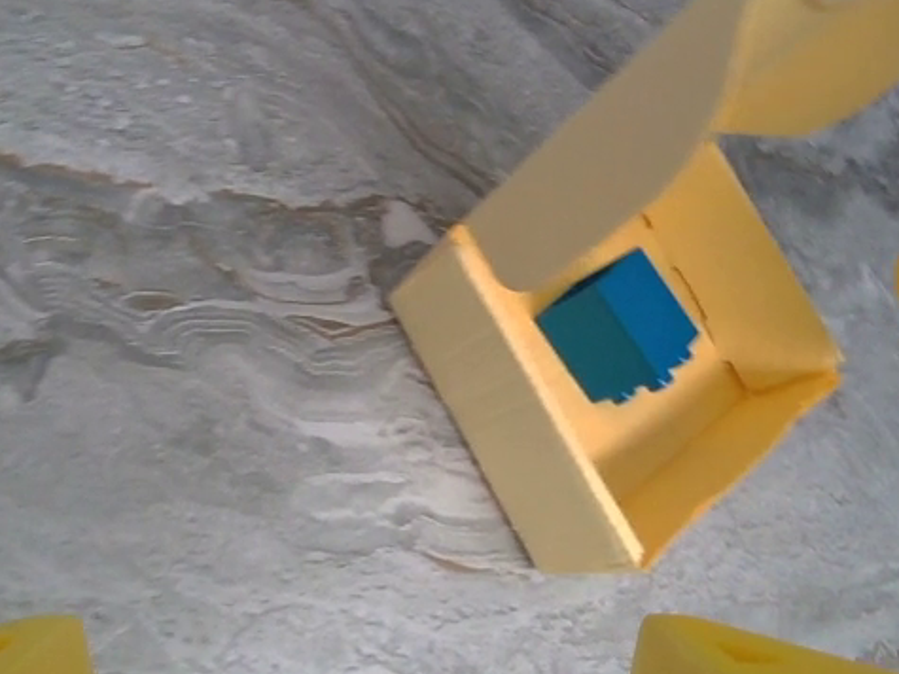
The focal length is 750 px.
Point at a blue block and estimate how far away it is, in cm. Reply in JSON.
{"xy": [616, 326], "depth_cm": 24.5}
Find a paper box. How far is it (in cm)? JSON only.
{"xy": [530, 443], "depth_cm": 21.2}
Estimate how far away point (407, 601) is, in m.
0.213
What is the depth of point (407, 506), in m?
0.222
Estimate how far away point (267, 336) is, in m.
0.217
